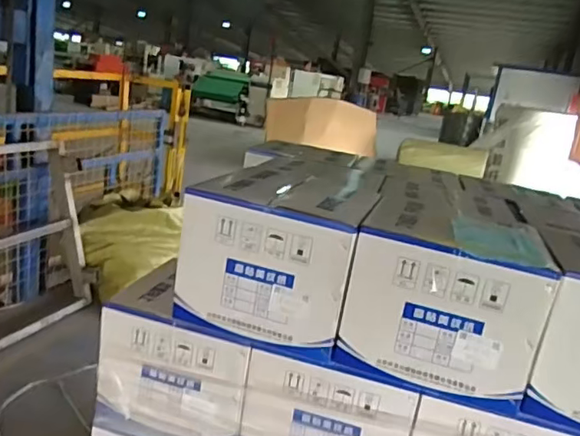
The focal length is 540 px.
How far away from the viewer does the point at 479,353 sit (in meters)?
0.82

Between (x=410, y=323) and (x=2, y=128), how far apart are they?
6.468 feet

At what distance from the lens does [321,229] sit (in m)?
0.84

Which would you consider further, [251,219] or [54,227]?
[54,227]

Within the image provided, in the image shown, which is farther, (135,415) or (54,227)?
(54,227)

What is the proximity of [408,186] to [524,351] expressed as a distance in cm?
49.7

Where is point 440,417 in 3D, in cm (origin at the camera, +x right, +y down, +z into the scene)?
(24.4, 32.3, 87.4)

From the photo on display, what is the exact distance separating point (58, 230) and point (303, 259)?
74.75 inches

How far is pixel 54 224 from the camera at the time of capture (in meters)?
2.43

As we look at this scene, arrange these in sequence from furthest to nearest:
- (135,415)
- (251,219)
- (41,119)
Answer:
(41,119)
(135,415)
(251,219)

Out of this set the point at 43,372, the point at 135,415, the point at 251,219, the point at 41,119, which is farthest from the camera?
the point at 41,119

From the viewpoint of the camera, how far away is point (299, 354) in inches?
35.52

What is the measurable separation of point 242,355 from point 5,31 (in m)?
1.87

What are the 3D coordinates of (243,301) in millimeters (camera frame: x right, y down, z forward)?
(-78, 140, 906)

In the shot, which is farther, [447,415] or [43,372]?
[43,372]

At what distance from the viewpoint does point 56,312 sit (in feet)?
7.70

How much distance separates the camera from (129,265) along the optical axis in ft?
7.87

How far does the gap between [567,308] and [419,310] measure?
20.9cm

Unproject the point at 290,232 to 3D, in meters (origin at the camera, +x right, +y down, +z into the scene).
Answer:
(0.001, 0.024, 0.854)

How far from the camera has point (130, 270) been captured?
239.5cm

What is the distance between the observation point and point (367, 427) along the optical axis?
91.2 cm

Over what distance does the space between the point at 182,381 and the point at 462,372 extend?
19.06 inches

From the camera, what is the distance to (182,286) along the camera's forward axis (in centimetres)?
93.9
